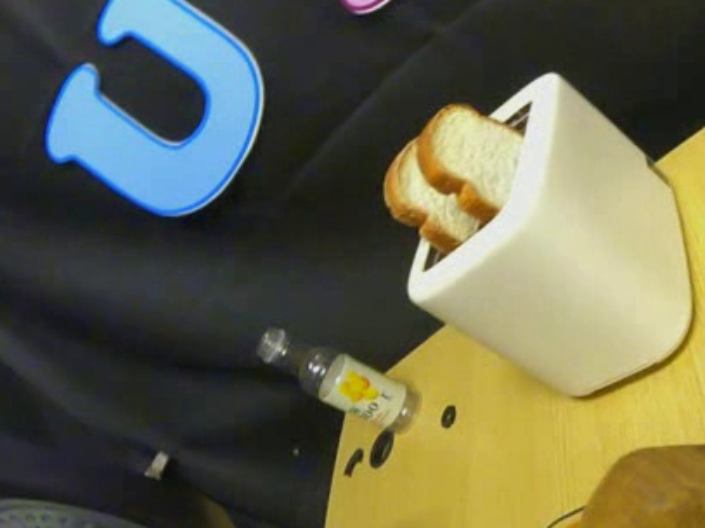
Can you measure the point at (x=439, y=404) to the point at (x=470, y=470) (inches)? Number only. 5.3
Say which is more distant from the camera: the point at (x=184, y=203) or the point at (x=378, y=144). point at (x=184, y=203)
When you look at this picture and think about how far things are from the camera, which would you say is nearer, the point at (x=601, y=416) or the point at (x=439, y=404)? point at (x=601, y=416)
What's the camera's distance to the point at (x=468, y=205) (inches)? Number only. 12.7
Which lies at the greater depth: the point at (x=293, y=251) or the point at (x=470, y=470)? point at (x=293, y=251)
What is the direct line distance between the point at (x=293, y=251) and the point at (x=184, y=203) (inches)? Number only. 6.9
